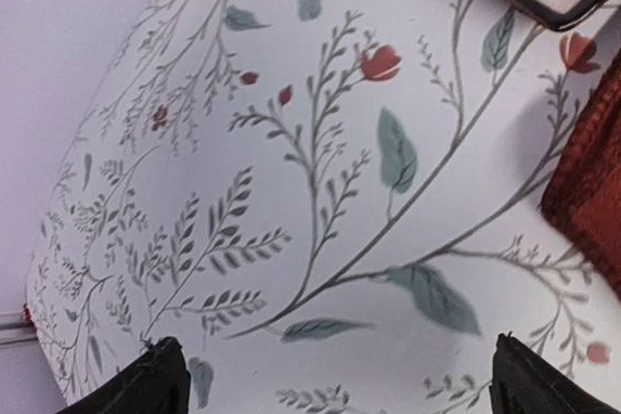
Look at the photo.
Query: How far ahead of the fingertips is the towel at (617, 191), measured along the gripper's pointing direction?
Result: The towel at (617, 191): 0.008 m.
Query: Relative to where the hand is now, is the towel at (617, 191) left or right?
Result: Easy: right.
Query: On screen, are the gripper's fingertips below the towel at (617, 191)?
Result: Yes.
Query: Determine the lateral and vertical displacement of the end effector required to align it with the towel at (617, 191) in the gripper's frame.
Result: Move the gripper 0.074 m right and 0.049 m up.
